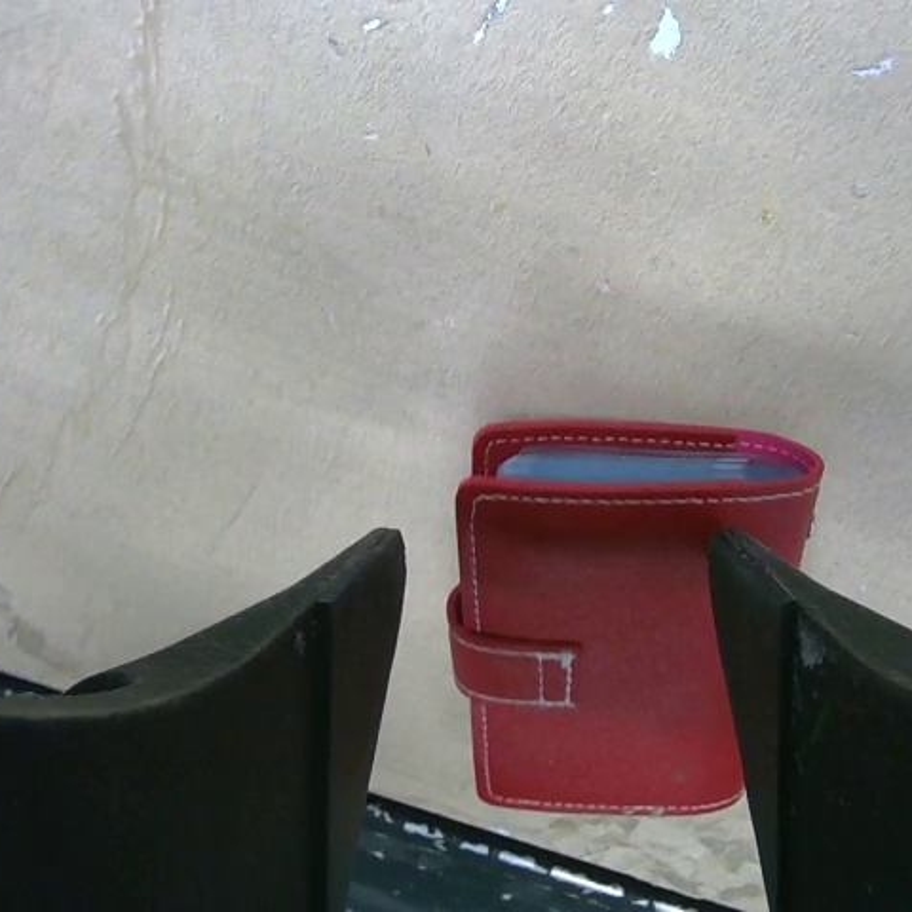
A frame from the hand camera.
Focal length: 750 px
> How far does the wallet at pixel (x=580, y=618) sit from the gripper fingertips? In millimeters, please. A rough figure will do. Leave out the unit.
22
